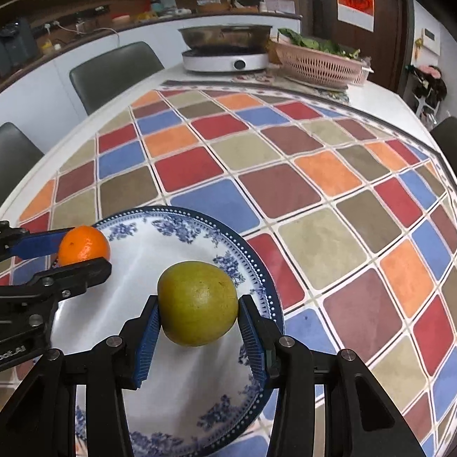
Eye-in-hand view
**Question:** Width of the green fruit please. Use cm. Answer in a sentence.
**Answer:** A gripper closing on the green fruit needs an opening of about 4 centimeters.

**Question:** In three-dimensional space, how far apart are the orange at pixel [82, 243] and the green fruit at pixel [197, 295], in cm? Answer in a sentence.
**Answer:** The direct distance between the orange at pixel [82, 243] and the green fruit at pixel [197, 295] works out to 9 centimeters.

